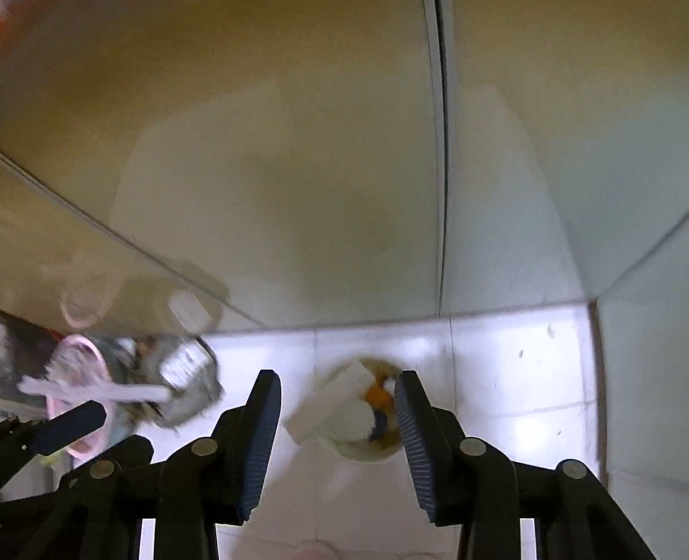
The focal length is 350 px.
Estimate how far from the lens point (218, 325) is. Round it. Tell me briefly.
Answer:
The depth is 70 cm.
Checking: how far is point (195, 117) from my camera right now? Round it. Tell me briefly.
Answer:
Estimated at 17 cm.
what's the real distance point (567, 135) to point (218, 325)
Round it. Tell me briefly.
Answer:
About 69 cm, straight-line.
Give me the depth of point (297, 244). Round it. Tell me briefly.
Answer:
Around 34 cm.
